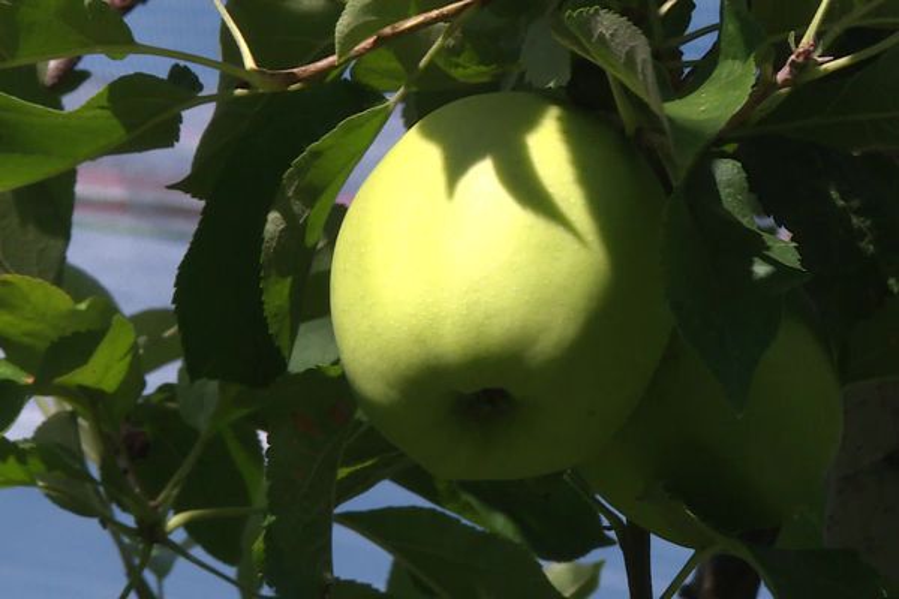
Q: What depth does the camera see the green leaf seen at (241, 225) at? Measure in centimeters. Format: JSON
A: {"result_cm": 56.9}
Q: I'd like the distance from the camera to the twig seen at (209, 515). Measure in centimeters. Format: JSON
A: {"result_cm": 69.2}
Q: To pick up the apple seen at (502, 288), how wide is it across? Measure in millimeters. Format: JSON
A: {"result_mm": 73}
